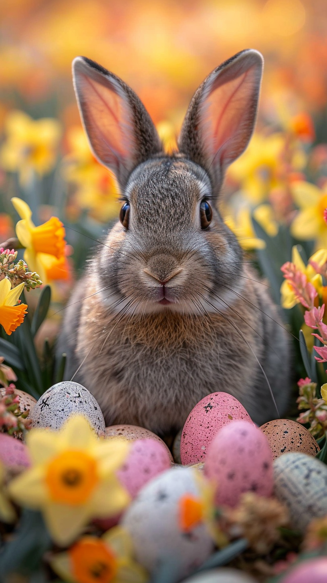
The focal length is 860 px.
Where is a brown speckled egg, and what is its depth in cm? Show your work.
Location: (134, 434)
Edges: (105, 427), (168, 447)
Span in the image = sqrt((168 - 105)^2 + (447 - 427)^2) = 66 px
Real span ≈ 4.0 cm
Depth = focal length * real span / span in the image = 860 * 4.0 / 66 = 52.1 cm
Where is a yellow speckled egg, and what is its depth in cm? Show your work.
Location: (289, 438)
Edges: (260, 428), (319, 448)
Span in the image = sqrt((319 - 260)^2 + (448 - 428)^2) = 62 px
Real span ≈ 3.7 cm
Depth = focal length * real span / span in the image = 860 * 3.7 / 62 = 51.3 cm
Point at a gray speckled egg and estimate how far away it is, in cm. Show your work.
Location: (66, 407)
Edges: (34, 406), (99, 407)
Span in the image = sqrt((99 - 34)^2 + (407 - 406)^2) = 65 px
Real span ≈ 3.8 cm
Depth = focal length * real span / span in the image = 860 * 3.8 / 65 = 50.3 cm
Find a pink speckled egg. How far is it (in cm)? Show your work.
Location: (239, 463)
Edges: (234, 505), (241, 421)
Span in the image = sqrt((241 - 234)^2 + (505 - 421)^2) = 84 px
Real span ≈ 4.2 cm
Depth = focal length * real span / span in the image = 860 * 4.2 / 84 = 43.0 cm
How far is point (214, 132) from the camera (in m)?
0.655
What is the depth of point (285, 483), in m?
0.440
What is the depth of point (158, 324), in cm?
57.9
